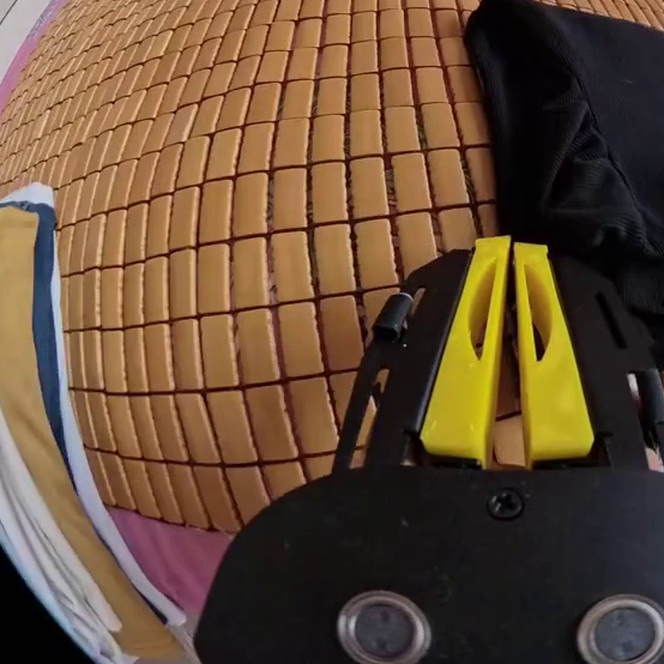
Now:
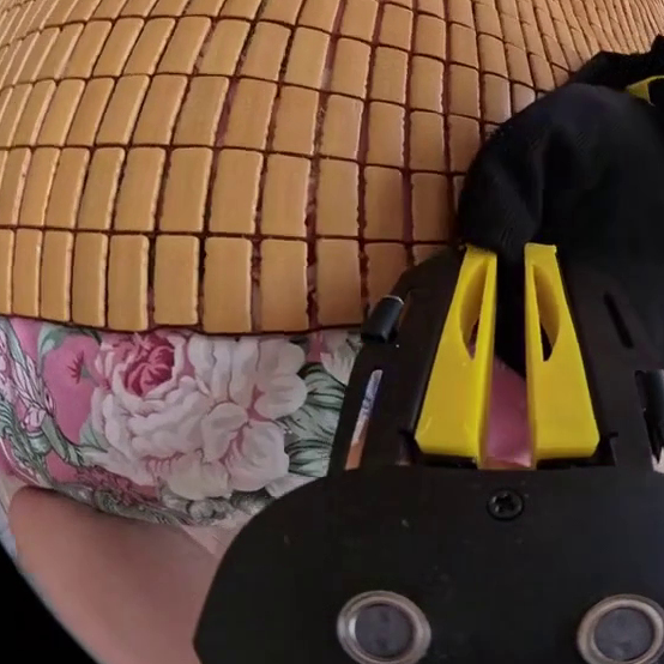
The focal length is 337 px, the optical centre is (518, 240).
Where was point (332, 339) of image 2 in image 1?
hidden
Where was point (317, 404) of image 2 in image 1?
hidden
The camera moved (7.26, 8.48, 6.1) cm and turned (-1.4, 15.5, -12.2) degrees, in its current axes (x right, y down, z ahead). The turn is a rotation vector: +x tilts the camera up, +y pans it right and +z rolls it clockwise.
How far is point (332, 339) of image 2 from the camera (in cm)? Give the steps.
Same point in image 1: hidden, so can't triangulate
Depth ≈ 13.4 cm
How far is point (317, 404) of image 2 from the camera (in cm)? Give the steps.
Same point in image 1: hidden, so can't triangulate
Depth ≈ 12.2 cm
